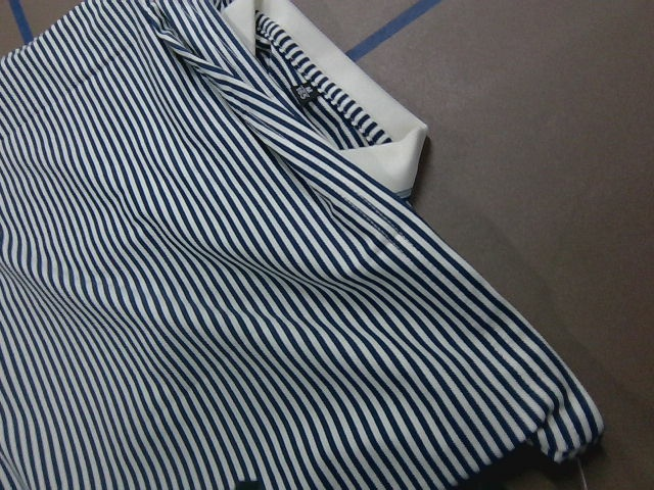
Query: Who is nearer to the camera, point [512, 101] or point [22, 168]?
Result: point [512, 101]
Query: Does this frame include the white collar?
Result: yes
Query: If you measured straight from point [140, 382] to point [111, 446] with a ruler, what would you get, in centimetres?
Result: 4.1 cm
